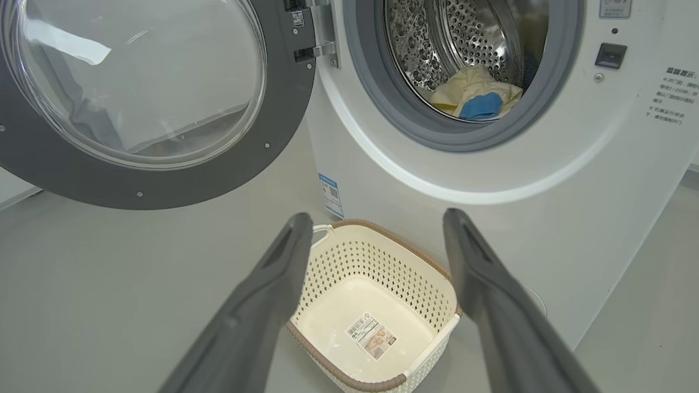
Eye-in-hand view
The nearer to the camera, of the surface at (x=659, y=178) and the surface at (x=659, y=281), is the surface at (x=659, y=178).
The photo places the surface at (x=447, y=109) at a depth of 602mm.
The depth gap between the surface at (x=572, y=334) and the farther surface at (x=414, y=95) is 104mm.
